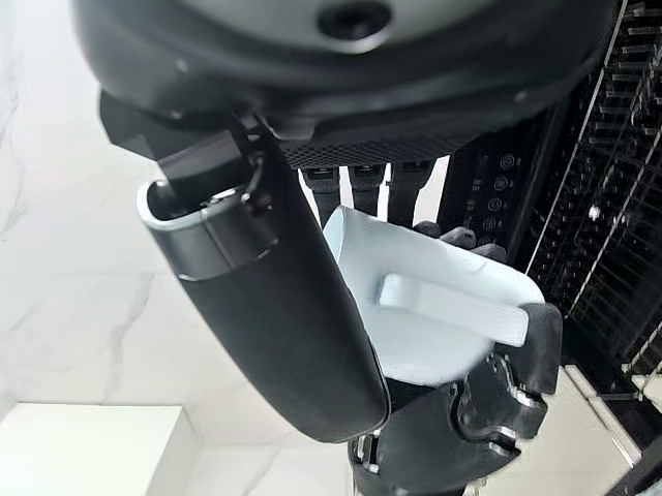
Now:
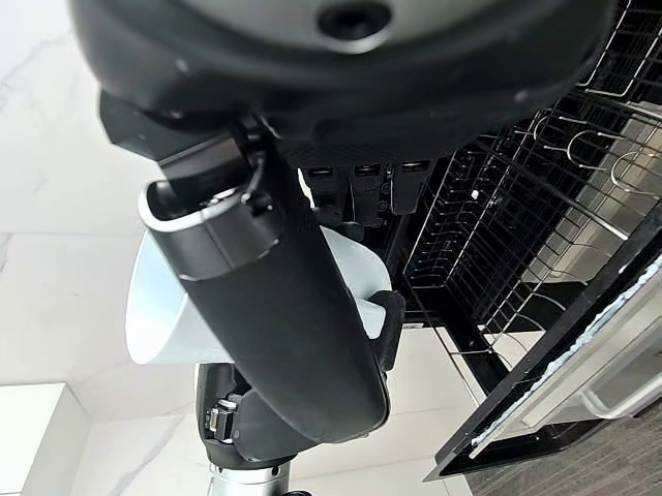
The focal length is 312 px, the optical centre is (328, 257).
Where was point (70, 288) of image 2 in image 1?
[192, 319]
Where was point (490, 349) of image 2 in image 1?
[640, 395]
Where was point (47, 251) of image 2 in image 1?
[177, 287]
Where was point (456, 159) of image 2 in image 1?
[573, 169]
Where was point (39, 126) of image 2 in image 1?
hidden
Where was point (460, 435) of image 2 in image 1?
[619, 493]
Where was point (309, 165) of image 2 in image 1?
on the gripper
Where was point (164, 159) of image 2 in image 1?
on the gripper
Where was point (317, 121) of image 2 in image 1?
on the gripper
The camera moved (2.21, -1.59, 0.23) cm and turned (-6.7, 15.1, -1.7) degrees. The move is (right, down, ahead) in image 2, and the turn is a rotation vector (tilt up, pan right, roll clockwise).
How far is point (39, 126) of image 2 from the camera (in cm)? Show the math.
Same point in image 1: hidden, so can't triangulate
Estimated depth ≈ 56.5 cm
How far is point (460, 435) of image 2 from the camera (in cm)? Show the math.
Same point in image 1: (619, 493)
Lens distortion: too large to triangulate
Estimated depth ≈ 31.9 cm
